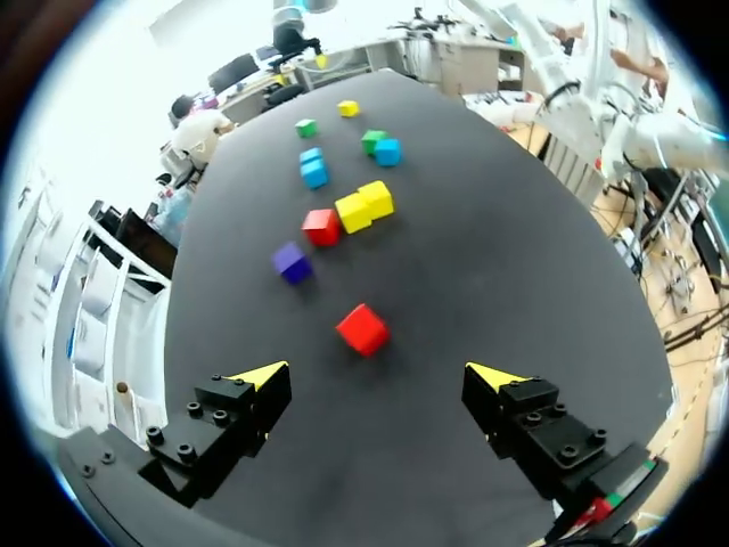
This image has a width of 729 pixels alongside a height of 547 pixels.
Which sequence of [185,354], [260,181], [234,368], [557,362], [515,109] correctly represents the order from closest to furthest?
[557,362], [234,368], [185,354], [260,181], [515,109]

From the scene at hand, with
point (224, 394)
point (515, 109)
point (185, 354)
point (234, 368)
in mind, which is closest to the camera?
point (224, 394)

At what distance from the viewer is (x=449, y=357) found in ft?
0.645

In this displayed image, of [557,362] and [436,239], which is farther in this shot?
[436,239]

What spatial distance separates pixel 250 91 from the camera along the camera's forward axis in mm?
1577

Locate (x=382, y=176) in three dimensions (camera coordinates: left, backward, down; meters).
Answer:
(-0.009, -0.326, -0.149)

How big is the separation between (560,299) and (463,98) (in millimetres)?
2073

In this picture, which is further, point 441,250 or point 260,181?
point 260,181

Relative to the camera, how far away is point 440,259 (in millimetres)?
244

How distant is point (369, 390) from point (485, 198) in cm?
25.8

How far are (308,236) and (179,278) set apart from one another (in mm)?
291

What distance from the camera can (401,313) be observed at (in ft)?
0.739

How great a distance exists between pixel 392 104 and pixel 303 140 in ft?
0.740

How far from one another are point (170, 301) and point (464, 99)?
221.5cm

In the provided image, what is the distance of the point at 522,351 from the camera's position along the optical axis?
182mm

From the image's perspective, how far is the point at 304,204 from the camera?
1.087ft

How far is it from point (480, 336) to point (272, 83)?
2828 mm

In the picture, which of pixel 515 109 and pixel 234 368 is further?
pixel 515 109

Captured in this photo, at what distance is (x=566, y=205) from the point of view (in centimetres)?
24.0

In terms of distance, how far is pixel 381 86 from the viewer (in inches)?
21.54

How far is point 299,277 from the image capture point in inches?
10.29

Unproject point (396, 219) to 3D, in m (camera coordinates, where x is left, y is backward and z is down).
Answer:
(-0.026, -0.281, -0.071)

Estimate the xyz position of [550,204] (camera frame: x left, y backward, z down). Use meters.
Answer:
(-0.233, -0.246, -0.099)
